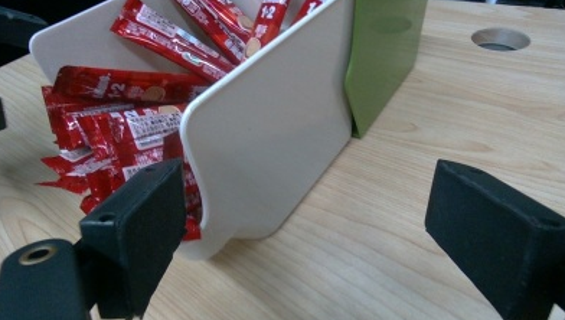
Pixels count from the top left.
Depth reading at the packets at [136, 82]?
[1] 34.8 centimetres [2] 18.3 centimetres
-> [2]
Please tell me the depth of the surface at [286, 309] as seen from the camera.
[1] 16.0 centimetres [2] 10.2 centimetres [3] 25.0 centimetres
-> [1]
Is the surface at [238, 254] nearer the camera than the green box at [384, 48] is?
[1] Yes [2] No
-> [1]
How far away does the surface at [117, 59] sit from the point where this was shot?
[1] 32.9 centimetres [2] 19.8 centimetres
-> [2]
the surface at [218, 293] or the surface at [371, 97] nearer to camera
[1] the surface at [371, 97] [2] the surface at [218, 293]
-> [2]
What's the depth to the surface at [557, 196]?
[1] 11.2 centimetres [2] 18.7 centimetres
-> [2]
